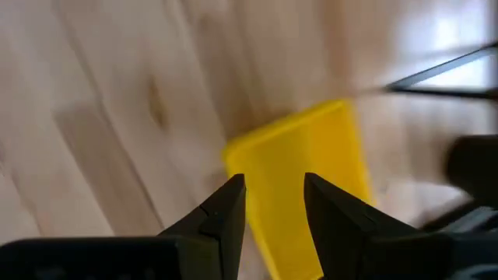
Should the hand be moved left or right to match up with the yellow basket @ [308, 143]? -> right
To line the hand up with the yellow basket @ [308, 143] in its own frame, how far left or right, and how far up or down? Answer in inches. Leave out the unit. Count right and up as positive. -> (1.8, -1.7)
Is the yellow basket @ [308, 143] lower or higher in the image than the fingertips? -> higher
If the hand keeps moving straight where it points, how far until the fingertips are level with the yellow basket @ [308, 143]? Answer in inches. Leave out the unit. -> 6.4
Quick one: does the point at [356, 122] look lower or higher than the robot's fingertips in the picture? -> higher
